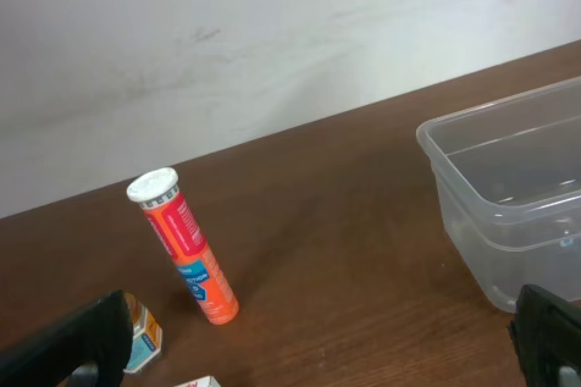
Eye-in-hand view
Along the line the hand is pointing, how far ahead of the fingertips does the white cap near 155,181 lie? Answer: roughly 0.162 m
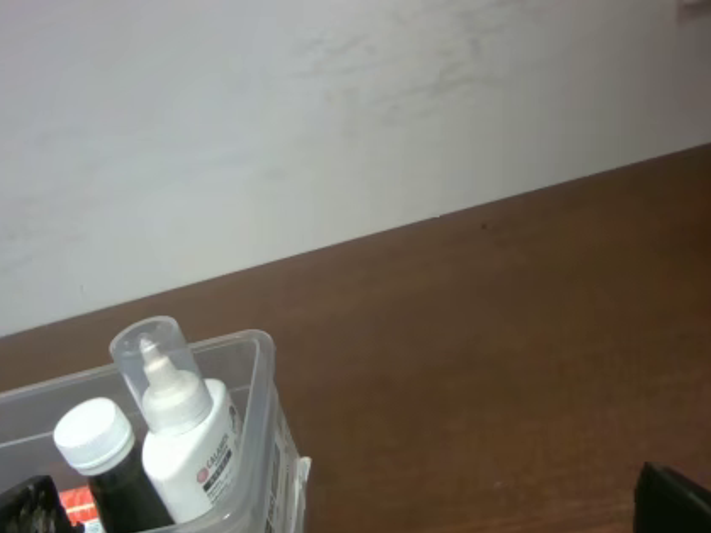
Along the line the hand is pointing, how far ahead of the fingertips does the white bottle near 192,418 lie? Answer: roughly 0.125 m
